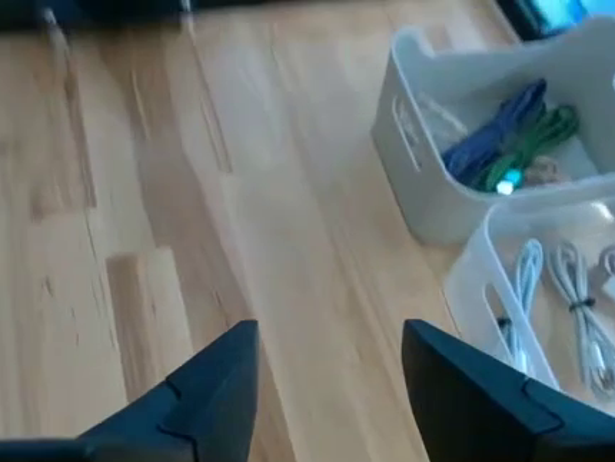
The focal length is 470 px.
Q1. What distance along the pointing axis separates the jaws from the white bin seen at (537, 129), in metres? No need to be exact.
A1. 0.28 m

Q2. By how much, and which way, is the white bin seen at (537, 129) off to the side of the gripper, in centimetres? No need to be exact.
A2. right: 18 cm

